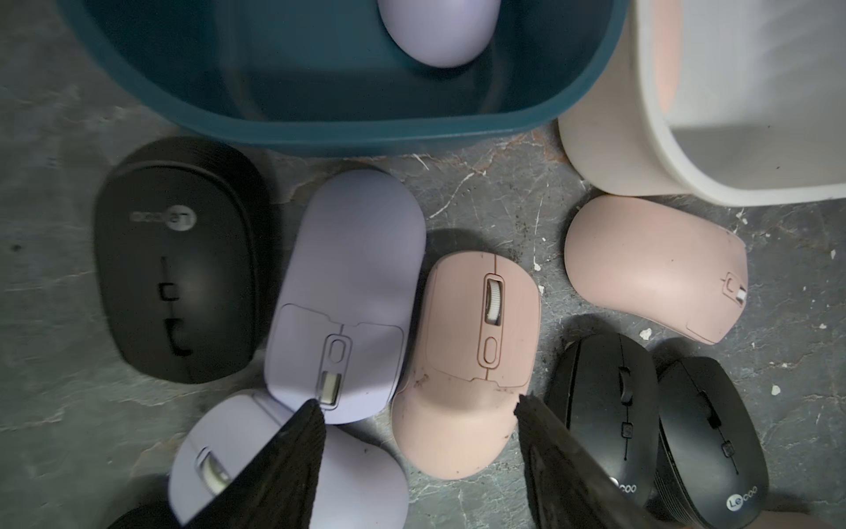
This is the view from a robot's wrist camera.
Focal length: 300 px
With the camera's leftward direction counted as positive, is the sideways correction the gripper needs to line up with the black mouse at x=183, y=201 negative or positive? positive
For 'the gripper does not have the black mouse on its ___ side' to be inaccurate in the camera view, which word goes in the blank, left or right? left
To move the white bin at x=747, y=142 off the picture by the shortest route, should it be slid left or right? right
